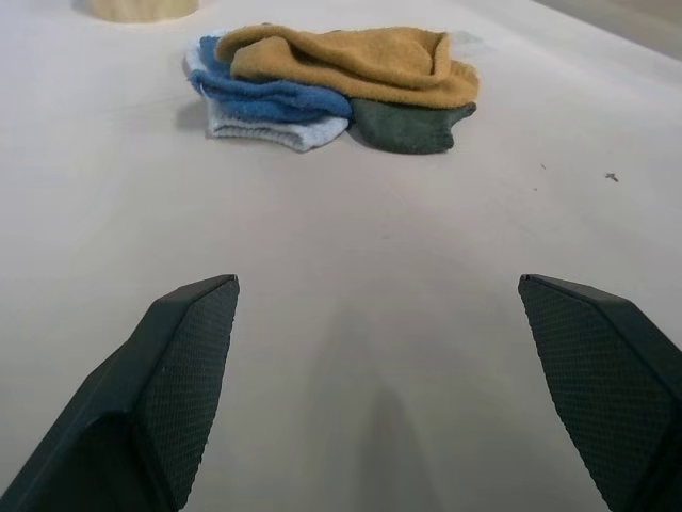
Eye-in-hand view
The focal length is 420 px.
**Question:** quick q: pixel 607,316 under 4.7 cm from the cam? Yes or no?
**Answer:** no

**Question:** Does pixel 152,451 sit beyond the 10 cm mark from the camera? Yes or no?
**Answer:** no

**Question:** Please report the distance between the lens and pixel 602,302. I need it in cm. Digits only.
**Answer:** 7.6

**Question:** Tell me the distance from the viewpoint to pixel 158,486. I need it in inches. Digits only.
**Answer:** 2.5

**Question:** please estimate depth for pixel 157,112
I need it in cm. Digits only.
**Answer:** 28.7

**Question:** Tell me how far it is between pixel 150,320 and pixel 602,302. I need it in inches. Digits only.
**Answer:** 3.2

